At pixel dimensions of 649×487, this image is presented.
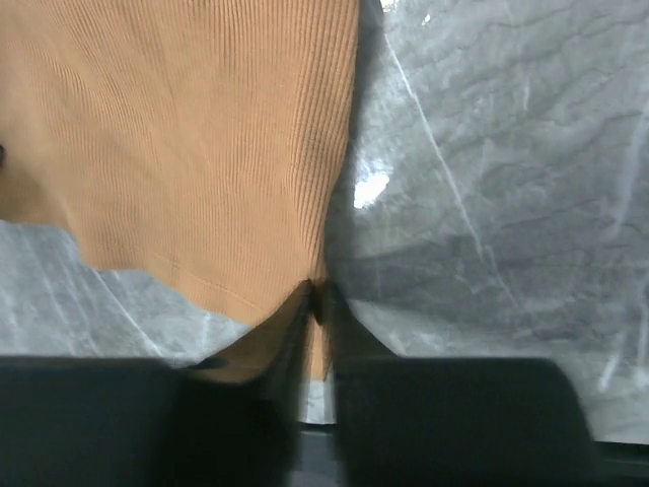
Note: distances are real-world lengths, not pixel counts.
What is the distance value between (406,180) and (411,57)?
0.112ft

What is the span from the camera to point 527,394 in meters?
0.032

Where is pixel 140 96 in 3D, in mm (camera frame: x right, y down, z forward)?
(-70, -53, 144)

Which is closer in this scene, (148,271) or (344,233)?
(344,233)

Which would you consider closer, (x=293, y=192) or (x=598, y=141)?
(x=598, y=141)

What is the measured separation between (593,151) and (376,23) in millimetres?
64

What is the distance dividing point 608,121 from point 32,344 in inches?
16.04

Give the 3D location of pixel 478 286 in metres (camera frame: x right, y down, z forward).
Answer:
(0.047, 0.015, 0.128)

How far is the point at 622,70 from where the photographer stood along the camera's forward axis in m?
0.088

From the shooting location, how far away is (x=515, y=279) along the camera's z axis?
0.398 feet

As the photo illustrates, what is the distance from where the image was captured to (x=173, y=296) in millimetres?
205

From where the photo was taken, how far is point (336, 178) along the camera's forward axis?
4.96 inches

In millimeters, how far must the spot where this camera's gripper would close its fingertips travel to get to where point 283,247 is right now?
21

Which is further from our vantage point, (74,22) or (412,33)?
(74,22)

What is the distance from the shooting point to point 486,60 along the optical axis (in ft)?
0.320

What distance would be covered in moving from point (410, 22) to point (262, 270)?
0.103 m

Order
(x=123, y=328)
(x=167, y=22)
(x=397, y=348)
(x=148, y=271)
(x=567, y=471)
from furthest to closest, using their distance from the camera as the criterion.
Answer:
1. (x=123, y=328)
2. (x=148, y=271)
3. (x=397, y=348)
4. (x=167, y=22)
5. (x=567, y=471)

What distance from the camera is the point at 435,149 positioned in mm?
113

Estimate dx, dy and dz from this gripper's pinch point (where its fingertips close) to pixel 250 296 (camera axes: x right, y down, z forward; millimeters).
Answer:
(-30, 6, 24)

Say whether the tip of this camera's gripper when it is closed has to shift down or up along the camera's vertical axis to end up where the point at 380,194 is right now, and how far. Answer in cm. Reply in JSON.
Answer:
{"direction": "up", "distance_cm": 3.3}

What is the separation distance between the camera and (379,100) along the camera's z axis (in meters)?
0.113

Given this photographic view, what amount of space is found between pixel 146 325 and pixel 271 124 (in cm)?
16.3

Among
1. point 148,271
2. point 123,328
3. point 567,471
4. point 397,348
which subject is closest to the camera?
point 567,471

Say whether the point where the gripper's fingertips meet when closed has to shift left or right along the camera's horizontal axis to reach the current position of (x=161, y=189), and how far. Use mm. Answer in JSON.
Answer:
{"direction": "left", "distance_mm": 66}

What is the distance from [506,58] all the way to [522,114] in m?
0.014

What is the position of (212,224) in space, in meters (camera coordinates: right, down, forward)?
(-0.049, -0.007, 0.163)

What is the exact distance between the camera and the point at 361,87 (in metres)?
0.113
